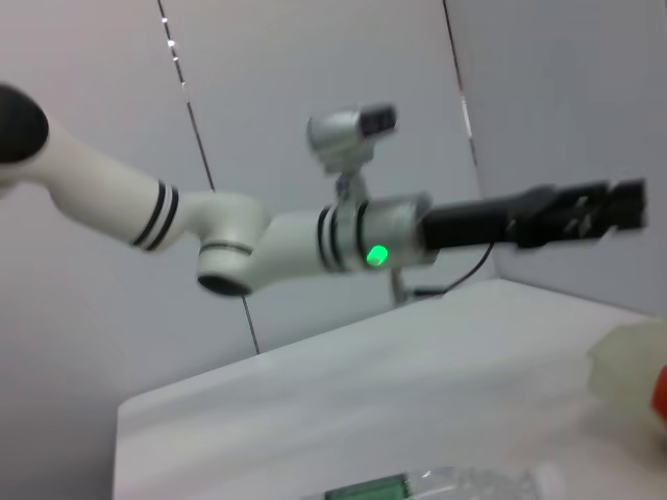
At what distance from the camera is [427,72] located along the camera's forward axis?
0.921 m

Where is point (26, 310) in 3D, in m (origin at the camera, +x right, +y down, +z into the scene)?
(-0.393, 0.075, 0.798)

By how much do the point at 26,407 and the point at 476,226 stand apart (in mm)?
633

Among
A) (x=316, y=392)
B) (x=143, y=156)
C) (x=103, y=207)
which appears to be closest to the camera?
(x=103, y=207)

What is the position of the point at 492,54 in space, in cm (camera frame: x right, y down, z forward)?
(20.2, -26.2, 84.5)

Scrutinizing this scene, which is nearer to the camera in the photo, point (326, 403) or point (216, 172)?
point (326, 403)

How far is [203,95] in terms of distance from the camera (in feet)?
2.716

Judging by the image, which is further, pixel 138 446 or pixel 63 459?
pixel 63 459

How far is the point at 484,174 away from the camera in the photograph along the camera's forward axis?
94.9 cm

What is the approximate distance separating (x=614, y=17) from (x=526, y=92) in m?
0.172

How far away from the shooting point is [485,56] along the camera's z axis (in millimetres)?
861

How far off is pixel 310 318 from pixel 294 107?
30.2cm

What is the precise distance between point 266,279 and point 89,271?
1.150 feet

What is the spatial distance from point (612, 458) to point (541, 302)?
0.395 metres

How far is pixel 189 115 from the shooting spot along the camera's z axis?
2.710ft

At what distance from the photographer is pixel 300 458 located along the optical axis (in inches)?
22.85

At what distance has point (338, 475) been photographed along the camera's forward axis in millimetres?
537

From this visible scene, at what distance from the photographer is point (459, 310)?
35.31 inches

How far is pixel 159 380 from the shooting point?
0.869 m

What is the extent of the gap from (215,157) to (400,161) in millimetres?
269

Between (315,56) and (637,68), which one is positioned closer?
(637,68)

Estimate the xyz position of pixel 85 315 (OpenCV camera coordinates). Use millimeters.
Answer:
(-330, 83, 825)

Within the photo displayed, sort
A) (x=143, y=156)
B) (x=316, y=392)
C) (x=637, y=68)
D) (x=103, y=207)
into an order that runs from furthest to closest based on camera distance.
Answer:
(x=143, y=156) → (x=316, y=392) → (x=637, y=68) → (x=103, y=207)
